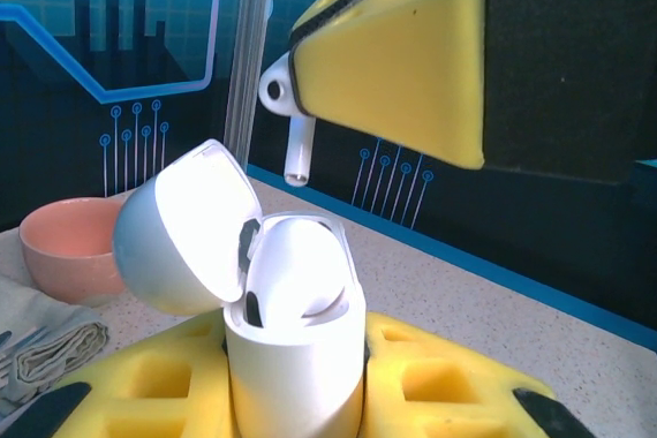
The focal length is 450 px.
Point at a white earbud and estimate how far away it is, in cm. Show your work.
Position in the image: (297, 271)
Edge pixels: (297, 218), (297, 326)
Size in pixels = 326 - 218 = 108 px
Real size ≈ 1.6 cm
Depth = focal length * real size / size in pixels = 450 * 1.6 / 108 = 6.7 cm
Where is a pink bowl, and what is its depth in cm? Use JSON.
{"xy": [67, 234], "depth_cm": 47.5}
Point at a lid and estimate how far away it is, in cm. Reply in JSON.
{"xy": [205, 196], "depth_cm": 6.9}
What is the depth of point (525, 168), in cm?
8.4
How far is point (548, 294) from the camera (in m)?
0.627
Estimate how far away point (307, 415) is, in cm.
6.3
